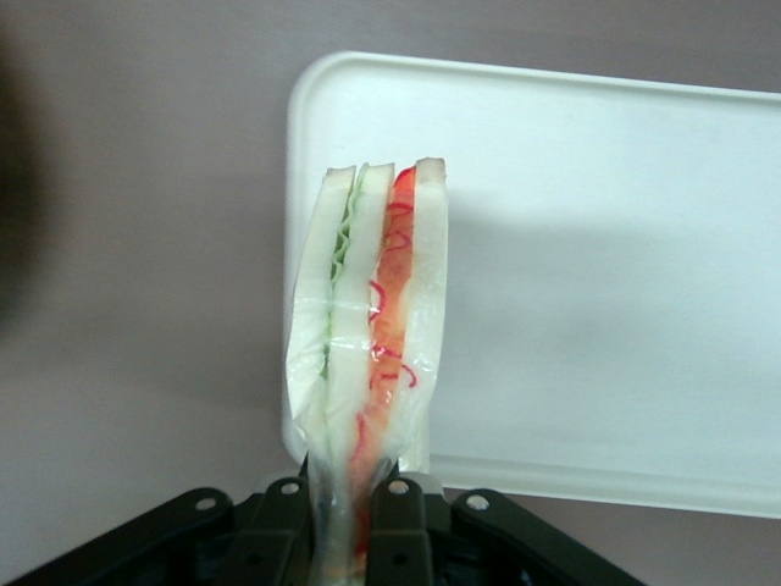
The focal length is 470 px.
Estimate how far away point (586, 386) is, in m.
0.311
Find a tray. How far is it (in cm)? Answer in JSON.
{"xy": [611, 366], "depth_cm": 30.5}
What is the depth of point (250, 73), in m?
0.257
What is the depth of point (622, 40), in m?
0.245
